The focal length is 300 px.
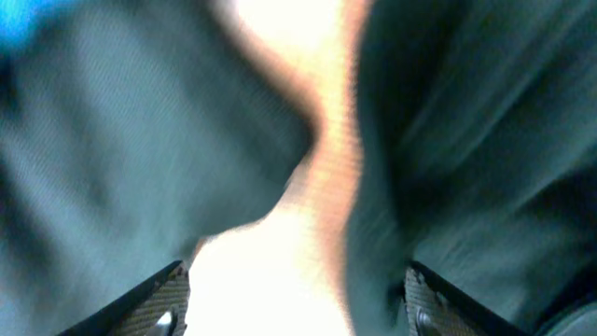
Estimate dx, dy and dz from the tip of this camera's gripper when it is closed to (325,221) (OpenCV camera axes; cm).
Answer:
(1.1, -1.3, 2.5)

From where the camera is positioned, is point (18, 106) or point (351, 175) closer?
point (18, 106)

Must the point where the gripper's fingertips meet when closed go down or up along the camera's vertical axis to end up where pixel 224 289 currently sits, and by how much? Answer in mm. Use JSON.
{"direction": "down", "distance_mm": 23}

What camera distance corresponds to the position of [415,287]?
77 mm

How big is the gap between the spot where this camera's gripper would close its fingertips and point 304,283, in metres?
0.047

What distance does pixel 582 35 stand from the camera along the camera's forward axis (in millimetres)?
83

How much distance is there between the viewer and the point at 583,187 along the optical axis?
4.03 inches

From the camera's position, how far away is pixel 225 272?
5.34 inches

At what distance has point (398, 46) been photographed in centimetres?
8.4

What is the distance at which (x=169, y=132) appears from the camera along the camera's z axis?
0.259 feet

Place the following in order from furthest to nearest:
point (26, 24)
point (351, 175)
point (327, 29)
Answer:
point (351, 175)
point (327, 29)
point (26, 24)

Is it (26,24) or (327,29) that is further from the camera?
(327,29)

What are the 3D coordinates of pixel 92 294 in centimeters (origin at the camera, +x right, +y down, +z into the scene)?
(-8.2, 5.0, 11.9)

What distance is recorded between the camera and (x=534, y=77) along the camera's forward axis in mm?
88

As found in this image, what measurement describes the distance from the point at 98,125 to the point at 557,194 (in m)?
0.147

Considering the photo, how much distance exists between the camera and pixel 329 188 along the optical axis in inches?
4.42

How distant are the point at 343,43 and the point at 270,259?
9.1cm

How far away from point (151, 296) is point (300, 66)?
7.2 cm

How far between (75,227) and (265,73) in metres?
0.079

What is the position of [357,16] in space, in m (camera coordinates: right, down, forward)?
(0.016, -0.042, 0.084)

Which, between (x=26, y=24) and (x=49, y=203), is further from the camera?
(x=49, y=203)

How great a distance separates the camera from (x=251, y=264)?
0.436ft

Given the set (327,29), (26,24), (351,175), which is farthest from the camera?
(351,175)

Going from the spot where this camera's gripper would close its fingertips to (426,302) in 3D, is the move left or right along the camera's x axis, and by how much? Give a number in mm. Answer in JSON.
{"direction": "right", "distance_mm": 29}

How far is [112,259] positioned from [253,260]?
5.4 cm

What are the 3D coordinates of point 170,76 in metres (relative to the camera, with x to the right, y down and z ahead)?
(-0.031, -0.022, 0.072)
